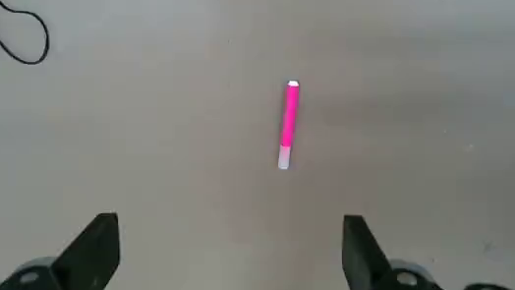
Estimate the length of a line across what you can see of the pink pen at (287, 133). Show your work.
Real span ≈ 13.5 cm
Edges: (284, 169), (293, 80)
Apparent span = √((293 − 284)² + (169 − 80)²) = 89 px
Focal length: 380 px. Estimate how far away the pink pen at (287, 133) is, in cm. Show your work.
Distance = focal length × real span / apparent span = 380 × 13.5 / 89 = 57.6 cm
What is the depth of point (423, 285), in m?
0.093
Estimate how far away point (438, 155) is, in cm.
56.5
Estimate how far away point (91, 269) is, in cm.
11.7
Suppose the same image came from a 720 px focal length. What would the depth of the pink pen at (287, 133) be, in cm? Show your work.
Distance = focal length × real span / apparent span = 720 × 13.5 / 89 = 109.2 cm
